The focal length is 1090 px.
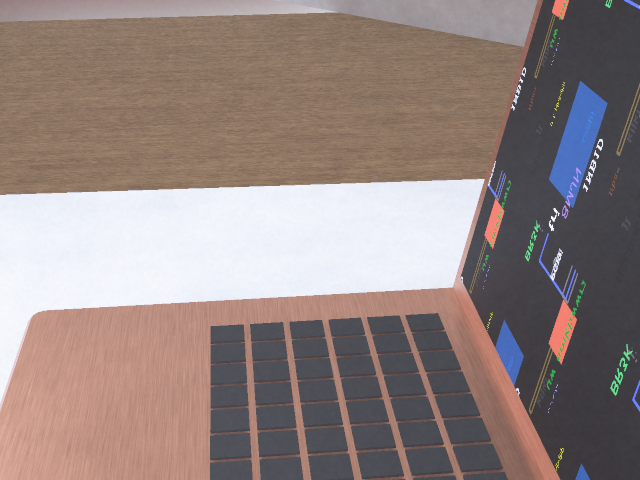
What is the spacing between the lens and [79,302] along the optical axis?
58.3cm

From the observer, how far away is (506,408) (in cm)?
45.5

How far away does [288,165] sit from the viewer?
8.947ft

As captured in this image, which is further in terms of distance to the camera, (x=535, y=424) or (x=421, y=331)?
(x=421, y=331)

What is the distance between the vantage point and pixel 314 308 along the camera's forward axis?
54.3 centimetres

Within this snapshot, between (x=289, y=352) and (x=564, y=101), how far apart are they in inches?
6.56

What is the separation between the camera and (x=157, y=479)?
0.41 metres

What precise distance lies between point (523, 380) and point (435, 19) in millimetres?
3782

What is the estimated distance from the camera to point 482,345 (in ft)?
1.65

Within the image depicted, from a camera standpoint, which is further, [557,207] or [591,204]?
[557,207]

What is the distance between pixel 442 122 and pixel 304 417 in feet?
8.67

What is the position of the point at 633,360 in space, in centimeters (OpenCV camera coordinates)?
(10.2, 3.9, 35.4)

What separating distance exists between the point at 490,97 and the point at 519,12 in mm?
697

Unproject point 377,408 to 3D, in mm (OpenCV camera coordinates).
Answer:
(24, 70, 455)

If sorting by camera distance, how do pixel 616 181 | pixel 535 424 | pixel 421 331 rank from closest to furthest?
pixel 616 181
pixel 535 424
pixel 421 331

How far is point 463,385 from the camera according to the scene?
0.47 m

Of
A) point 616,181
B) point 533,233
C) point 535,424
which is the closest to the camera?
point 616,181

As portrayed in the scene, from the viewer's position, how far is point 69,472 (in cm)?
41.9

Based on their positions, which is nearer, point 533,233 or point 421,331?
point 533,233

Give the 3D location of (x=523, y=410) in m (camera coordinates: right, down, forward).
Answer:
(0.082, 0.069, 0.441)

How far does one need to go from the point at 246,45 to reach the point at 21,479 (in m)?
3.62

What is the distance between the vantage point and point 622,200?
38.3 centimetres

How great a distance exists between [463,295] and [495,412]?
0.10 meters
